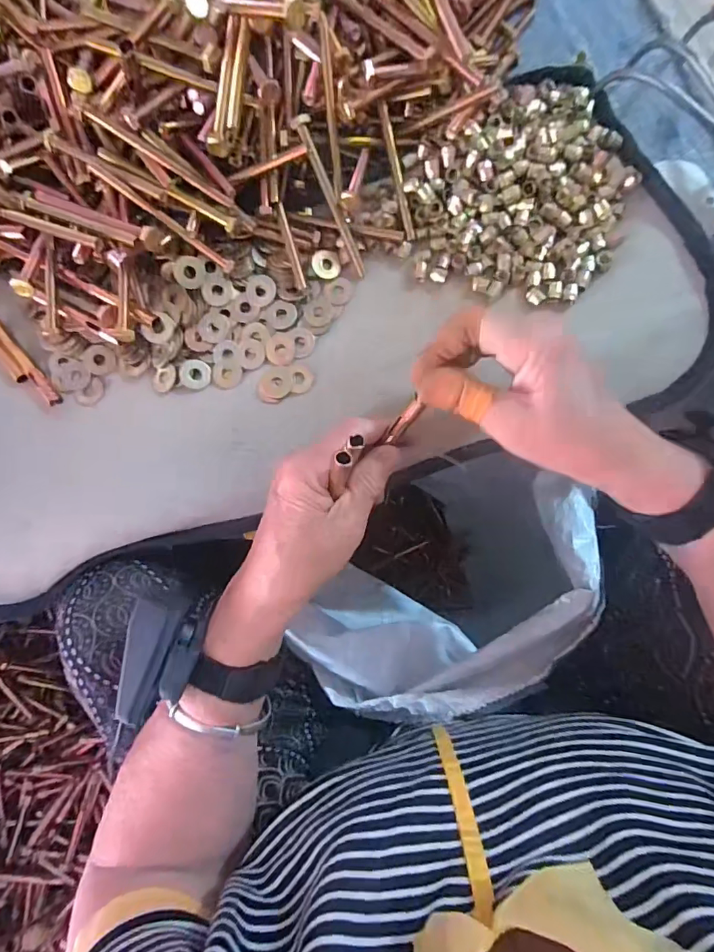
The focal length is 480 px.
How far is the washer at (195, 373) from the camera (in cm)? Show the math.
Edges: (178, 374), (211, 374)
True span ≈ 2.4 cm
Span in pixels = 211 - 178 = 33 px
Distance from the camera = focal length · true span / span in pixels = 480 · 2.4 / 33 = 34.9 cm
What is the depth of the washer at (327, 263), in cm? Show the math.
Edges: (325, 249), (325, 280)
True span ≈ 2.3 cm
Span in pixels = 280 - 249 = 31 px
Distance from the camera = focal length · true span / span in pixels = 480 · 2.3 / 31 = 35.6 cm
